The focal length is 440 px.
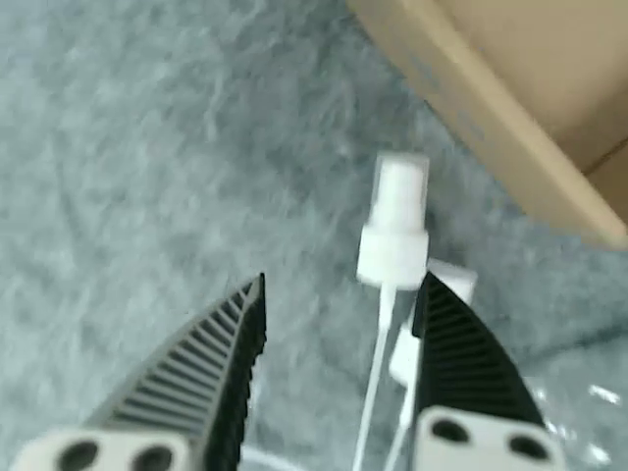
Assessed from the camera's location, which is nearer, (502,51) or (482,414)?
(482,414)

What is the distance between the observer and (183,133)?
16.5 cm

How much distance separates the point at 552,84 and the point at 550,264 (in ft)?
0.20

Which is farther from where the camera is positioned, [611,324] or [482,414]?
[611,324]

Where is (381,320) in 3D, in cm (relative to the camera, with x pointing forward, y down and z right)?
(16.4, 2.9, 2.5)

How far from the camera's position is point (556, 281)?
0.15m

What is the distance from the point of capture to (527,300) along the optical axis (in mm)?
156

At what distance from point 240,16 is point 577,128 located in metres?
0.12

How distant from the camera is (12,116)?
17.4 centimetres

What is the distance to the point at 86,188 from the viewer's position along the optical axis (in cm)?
17.3

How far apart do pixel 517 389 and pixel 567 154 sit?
3.83 inches

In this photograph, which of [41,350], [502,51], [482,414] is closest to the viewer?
[482,414]

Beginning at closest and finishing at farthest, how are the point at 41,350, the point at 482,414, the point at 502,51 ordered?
the point at 482,414, the point at 502,51, the point at 41,350

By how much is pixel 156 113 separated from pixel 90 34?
1.51 inches

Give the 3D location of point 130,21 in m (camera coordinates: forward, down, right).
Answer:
(0.163, -0.081, -0.067)

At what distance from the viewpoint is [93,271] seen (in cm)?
17.7

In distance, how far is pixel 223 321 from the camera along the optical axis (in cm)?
11.1

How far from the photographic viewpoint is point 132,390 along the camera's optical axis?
0.09 meters

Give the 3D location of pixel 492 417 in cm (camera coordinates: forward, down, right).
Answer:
(8.2, 3.2, 3.3)

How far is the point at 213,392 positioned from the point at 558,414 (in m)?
0.14

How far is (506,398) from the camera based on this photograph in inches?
3.40
